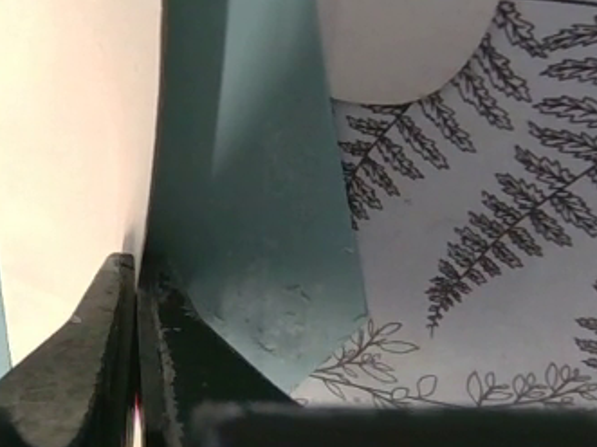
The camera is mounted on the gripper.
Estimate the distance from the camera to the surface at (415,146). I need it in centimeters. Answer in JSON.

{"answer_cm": 11.5}

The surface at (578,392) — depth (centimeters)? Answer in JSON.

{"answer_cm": 12.1}

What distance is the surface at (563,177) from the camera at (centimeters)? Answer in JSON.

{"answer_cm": 10.8}

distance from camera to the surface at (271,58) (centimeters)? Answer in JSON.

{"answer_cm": 11.4}

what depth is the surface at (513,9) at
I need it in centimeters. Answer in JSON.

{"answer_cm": 10.1}

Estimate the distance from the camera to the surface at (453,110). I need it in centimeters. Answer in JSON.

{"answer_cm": 11.0}

